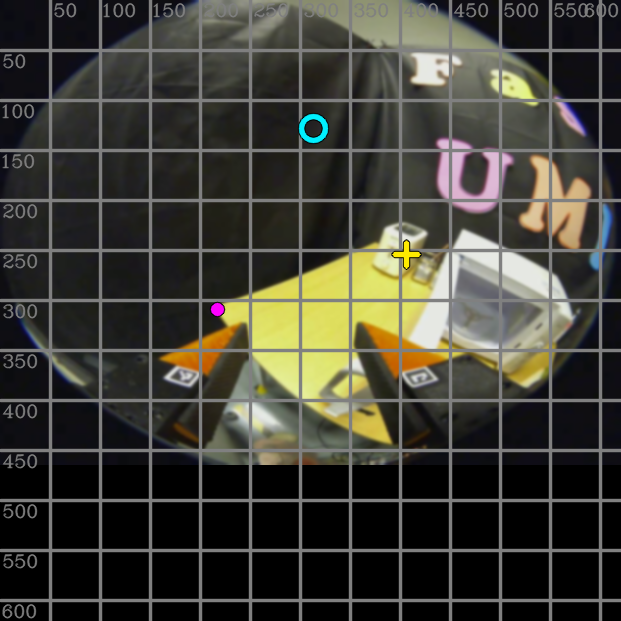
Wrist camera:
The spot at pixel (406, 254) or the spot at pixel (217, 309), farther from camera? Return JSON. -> {"value": "spot at pixel (406, 254)"}
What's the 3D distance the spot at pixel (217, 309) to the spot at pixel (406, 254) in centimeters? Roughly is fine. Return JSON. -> {"value_cm": 57}
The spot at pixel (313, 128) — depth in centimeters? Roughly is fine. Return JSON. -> {"value_cm": 63}
